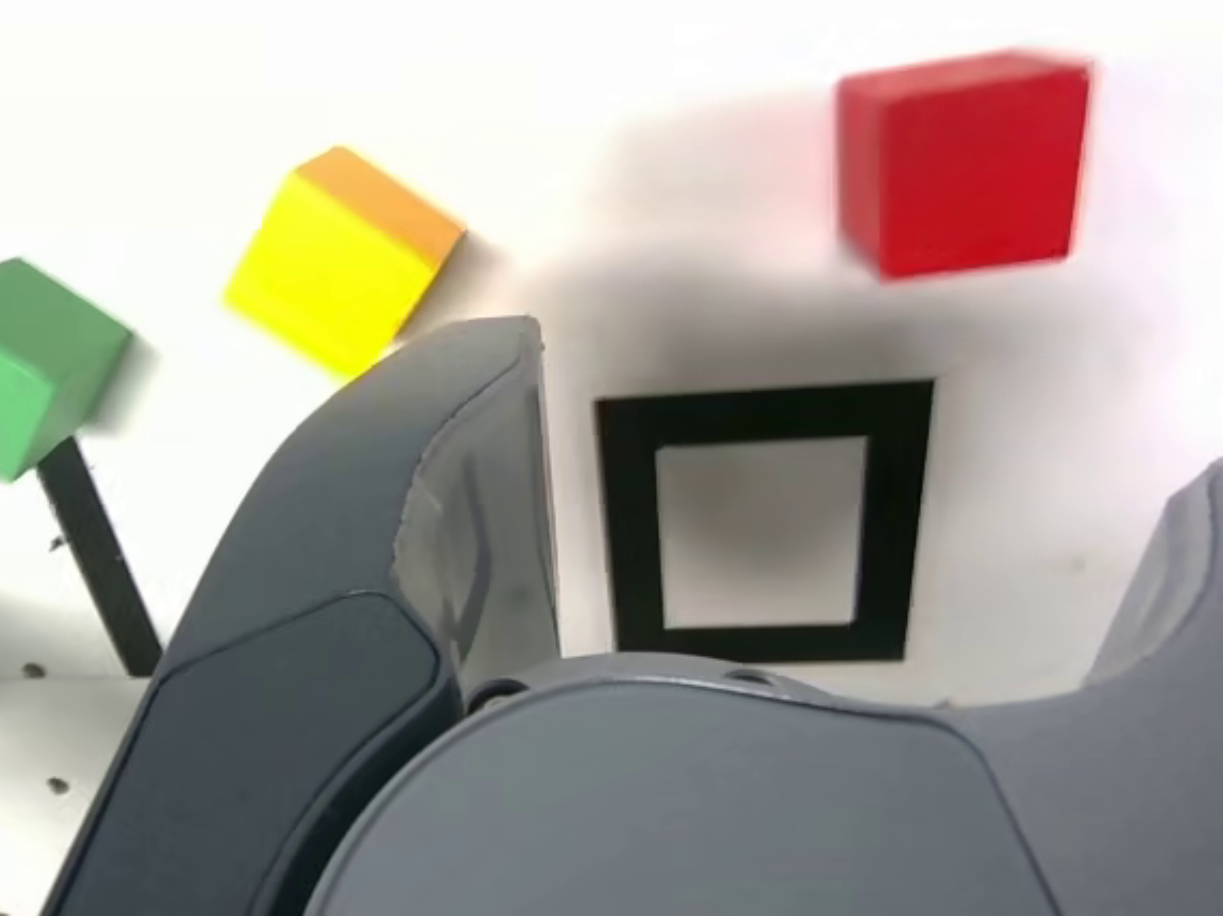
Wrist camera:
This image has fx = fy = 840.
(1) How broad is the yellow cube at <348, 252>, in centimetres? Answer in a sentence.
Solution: The true width of the yellow cube at <348, 252> is 4 centimetres.
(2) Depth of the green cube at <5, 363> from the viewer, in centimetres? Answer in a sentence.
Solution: The camera sees the green cube at <5, 363> at a depth of 22 centimetres.
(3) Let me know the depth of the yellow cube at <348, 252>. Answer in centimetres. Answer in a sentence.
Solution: The estimated depth of the yellow cube at <348, 252> from the camera is 19 centimetres.
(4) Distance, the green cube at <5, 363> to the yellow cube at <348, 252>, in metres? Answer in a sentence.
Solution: The actual distance between the green cube at <5, 363> and the yellow cube at <348, 252> is close to 0.10 metres.
